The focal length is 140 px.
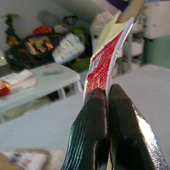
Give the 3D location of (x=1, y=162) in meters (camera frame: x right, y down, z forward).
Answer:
(-0.124, 0.115, 0.226)

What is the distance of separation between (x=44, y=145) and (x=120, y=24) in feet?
0.74

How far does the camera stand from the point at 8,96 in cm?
99.0

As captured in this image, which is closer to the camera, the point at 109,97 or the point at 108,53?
the point at 109,97

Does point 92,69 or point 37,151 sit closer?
point 92,69

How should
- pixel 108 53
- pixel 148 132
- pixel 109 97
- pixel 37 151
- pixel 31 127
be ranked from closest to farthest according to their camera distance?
pixel 148 132 < pixel 109 97 < pixel 108 53 < pixel 37 151 < pixel 31 127

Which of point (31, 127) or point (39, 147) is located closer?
point (39, 147)

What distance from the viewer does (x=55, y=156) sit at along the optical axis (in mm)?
231

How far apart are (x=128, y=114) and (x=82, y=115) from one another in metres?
0.02

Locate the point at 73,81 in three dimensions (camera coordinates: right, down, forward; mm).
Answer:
(-89, -25, 1138)

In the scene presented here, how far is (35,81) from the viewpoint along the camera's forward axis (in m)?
1.13

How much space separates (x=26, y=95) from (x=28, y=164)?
0.81 meters

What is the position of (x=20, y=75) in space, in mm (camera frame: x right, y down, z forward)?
(-543, -79, 1237)

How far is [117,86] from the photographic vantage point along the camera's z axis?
0.09 m

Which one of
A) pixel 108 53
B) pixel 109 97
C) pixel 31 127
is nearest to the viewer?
pixel 109 97

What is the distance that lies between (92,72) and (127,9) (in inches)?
2.71

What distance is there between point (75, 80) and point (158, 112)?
0.88 metres

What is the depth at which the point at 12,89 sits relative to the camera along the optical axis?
3.471 feet

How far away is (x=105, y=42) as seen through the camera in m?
0.14

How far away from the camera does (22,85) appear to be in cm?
109.5

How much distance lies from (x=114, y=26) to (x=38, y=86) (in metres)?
0.99

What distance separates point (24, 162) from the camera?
220 mm

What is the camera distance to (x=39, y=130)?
0.29m
